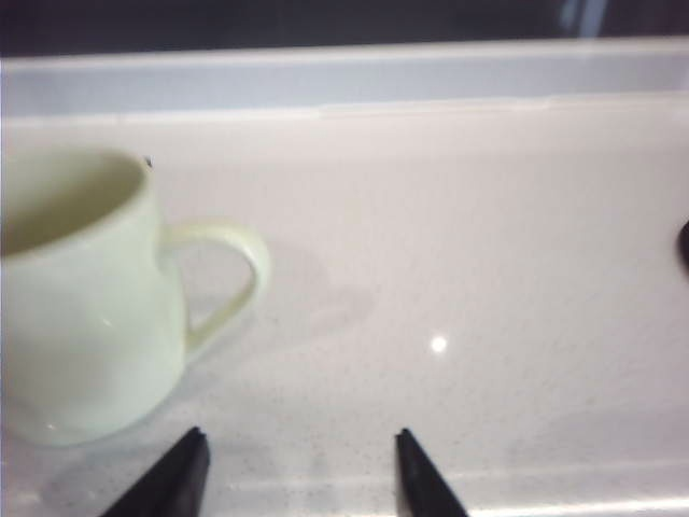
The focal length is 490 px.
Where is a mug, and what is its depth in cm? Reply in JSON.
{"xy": [81, 302], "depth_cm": 14.9}
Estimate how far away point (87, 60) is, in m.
0.447
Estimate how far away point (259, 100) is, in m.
0.470
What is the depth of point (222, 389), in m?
0.208
